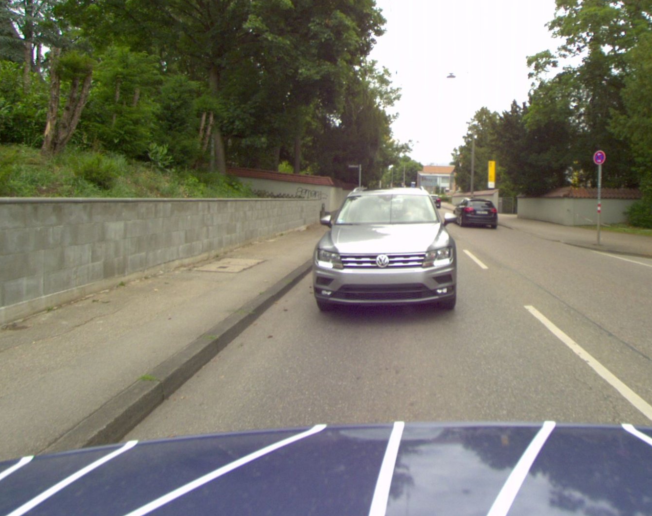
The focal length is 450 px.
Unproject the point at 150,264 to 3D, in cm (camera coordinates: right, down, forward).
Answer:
(-263, 5, 763)

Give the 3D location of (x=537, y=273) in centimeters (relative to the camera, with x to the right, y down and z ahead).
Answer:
(434, 33, 854)

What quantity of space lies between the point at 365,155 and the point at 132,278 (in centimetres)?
1937

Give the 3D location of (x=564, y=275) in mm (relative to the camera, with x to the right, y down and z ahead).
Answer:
(4790, 382, 8302)

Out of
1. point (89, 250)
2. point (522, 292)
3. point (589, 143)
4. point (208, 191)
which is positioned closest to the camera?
point (89, 250)

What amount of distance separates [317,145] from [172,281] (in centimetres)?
2207

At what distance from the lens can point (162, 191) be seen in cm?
1097

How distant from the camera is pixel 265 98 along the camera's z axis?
17647mm

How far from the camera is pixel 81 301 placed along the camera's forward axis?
6.17m

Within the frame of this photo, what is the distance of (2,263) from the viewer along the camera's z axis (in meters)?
5.00

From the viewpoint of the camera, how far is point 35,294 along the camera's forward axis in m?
5.46

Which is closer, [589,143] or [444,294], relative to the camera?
[444,294]

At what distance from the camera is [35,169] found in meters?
9.08

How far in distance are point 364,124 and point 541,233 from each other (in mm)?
12085

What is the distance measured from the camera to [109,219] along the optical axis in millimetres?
6555

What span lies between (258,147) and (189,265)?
10.8m

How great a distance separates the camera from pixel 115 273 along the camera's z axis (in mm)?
6760

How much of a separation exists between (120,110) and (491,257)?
9.60 meters

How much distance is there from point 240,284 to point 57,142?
4665 mm

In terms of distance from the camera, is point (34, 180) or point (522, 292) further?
point (34, 180)

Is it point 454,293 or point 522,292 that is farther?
point 522,292

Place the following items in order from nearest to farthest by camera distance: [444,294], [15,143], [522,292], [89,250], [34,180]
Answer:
[444,294], [89,250], [522,292], [34,180], [15,143]

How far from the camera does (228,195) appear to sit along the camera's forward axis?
15.9 m
